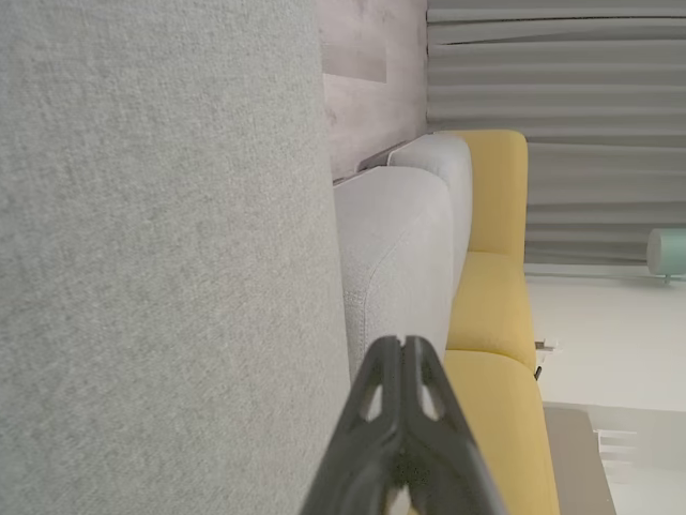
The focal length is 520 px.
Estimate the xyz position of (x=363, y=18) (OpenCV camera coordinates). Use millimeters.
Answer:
(74, -813, 1870)

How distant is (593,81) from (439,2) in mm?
1080

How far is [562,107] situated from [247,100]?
138.64 inches

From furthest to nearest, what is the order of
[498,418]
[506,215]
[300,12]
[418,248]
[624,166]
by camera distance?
[624,166] → [506,215] → [498,418] → [418,248] → [300,12]

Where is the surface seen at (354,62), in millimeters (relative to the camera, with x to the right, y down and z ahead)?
(43, -641, 1801)

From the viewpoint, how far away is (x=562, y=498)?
4.654 feet

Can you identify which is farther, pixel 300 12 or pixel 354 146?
pixel 354 146

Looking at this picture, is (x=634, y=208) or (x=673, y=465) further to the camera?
(x=634, y=208)

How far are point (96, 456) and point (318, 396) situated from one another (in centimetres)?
17.9

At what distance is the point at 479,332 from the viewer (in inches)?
71.61

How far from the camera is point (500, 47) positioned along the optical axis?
3.328 meters

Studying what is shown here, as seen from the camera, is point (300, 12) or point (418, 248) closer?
point (300, 12)

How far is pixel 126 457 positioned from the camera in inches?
6.12

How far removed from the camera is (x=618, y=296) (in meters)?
2.918

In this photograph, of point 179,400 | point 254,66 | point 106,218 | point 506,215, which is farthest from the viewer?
point 506,215

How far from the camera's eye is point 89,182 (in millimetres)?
147

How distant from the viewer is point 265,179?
0.251 m

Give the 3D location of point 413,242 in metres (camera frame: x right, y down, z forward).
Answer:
(0.126, -0.026, 0.931)

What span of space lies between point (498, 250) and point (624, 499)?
4.707 ft

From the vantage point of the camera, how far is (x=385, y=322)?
27.75 inches

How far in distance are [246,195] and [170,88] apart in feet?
0.191

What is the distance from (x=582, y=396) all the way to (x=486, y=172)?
1390mm

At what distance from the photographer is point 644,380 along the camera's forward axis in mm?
1996
